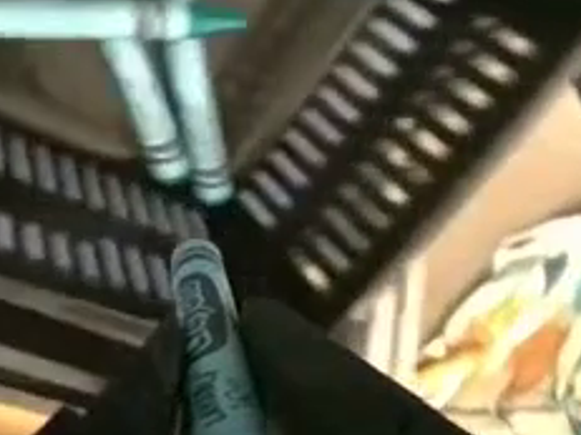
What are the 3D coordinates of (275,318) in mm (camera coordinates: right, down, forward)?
(-2, 12, 101)

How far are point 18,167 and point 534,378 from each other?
5.519 feet

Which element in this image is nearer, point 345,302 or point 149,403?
point 149,403

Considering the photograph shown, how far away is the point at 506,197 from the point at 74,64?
1.491 meters

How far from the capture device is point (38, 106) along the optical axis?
185 mm

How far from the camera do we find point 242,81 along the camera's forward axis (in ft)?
0.686

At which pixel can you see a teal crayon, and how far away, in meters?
[217, 416], 0.086 meters

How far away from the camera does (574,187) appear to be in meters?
1.671

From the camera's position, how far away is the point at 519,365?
5.775 ft

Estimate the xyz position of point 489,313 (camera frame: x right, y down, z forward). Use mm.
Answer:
(388, 194, 1787)

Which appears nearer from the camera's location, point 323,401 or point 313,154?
point 323,401

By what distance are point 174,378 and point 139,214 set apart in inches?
4.65

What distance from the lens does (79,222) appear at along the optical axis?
17.8 centimetres

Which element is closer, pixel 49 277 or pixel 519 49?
pixel 49 277

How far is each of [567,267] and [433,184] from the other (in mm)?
1673

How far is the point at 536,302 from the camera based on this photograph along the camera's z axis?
1779mm

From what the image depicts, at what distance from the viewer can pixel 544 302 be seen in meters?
1.778

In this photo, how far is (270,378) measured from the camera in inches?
3.56
